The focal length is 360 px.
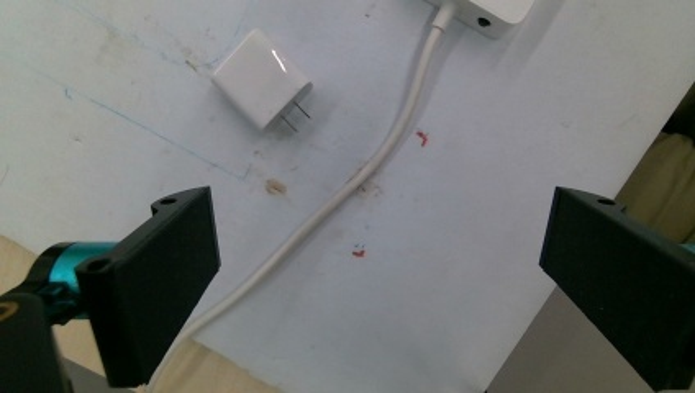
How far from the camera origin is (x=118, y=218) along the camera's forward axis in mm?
268

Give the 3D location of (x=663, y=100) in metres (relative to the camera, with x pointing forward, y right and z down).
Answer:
(0.248, 0.221, -0.068)

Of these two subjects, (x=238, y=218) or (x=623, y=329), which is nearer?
(x=623, y=329)

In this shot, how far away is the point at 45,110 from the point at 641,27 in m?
0.43

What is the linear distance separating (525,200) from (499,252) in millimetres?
43

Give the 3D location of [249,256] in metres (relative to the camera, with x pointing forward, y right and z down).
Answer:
(0.269, -0.074, 0.045)

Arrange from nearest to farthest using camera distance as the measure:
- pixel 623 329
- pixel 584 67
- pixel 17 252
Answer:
pixel 623 329 → pixel 584 67 → pixel 17 252

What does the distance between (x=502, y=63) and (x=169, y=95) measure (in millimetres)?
237

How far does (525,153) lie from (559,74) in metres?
0.06

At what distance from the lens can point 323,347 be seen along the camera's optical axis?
0.28 meters

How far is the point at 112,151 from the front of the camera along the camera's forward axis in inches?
10.30

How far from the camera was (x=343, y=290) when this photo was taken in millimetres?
271

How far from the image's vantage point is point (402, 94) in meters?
0.25

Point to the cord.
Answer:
(386, 154)

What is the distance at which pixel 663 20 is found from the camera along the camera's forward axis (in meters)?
0.24

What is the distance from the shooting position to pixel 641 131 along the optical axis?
25.1 cm

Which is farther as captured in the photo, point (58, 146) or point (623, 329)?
point (58, 146)

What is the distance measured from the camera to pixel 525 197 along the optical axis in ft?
0.85

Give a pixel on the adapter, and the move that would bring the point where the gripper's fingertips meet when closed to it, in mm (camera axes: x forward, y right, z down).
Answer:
(263,79), offset (114, -64, -82)
